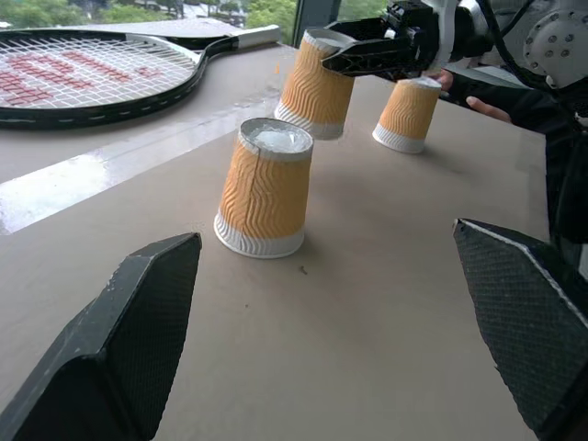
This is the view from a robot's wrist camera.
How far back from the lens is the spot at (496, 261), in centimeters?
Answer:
That's 8.2 cm.
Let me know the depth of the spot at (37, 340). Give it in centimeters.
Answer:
That's 17.6 cm.
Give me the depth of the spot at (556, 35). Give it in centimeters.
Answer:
Somewhere near 28.5 cm.
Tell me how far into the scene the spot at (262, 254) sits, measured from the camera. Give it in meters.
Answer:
Depth: 0.258 m.
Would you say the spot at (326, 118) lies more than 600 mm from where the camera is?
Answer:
no
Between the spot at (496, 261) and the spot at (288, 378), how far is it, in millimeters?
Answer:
~141 mm
